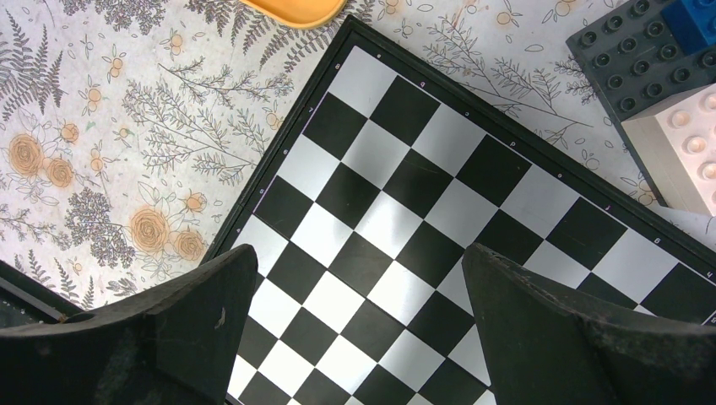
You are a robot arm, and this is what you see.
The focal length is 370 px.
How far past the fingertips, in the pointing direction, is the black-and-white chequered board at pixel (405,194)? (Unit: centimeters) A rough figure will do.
9
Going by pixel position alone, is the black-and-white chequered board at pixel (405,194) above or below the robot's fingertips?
Above
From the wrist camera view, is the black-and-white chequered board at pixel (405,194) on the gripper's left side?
No
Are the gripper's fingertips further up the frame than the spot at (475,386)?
Yes
